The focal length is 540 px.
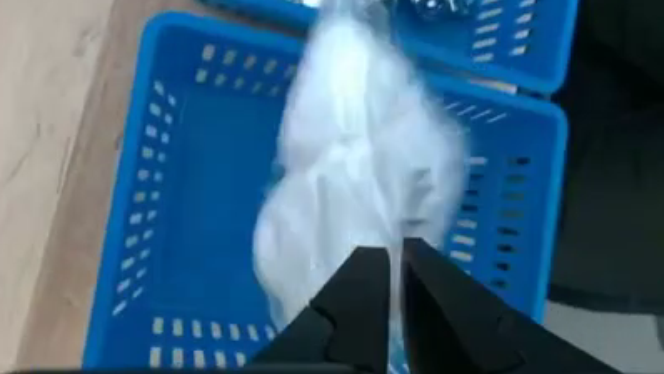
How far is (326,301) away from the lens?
7.7 cm

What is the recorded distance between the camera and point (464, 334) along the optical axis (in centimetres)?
6.9

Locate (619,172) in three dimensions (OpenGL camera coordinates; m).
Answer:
(0.293, 0.014, -0.543)

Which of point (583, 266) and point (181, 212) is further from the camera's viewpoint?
point (583, 266)

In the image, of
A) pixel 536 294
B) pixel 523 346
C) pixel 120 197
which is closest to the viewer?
pixel 523 346

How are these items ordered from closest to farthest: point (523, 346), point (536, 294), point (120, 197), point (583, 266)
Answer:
point (523, 346) → point (120, 197) → point (536, 294) → point (583, 266)

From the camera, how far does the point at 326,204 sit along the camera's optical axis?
109 millimetres

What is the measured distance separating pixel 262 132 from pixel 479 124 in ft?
0.284

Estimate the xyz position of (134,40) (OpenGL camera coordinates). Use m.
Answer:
(-0.076, 0.056, -0.206)

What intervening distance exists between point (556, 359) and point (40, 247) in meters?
0.188

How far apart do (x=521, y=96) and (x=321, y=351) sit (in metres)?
0.157

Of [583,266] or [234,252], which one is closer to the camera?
[234,252]

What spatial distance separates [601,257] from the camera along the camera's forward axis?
0.566 m

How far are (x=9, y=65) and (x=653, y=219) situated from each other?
1.851ft

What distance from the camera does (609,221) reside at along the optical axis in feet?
1.797

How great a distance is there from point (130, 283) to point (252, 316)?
0.182 ft

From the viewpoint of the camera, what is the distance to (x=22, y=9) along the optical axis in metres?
0.194

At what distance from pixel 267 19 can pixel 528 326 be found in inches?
7.08

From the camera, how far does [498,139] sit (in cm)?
21.5

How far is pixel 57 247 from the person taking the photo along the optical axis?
0.199 meters

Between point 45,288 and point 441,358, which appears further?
point 45,288

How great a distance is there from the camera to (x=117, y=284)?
158 millimetres

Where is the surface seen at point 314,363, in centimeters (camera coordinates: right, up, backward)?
(-0.2, -1.9, -6.1)
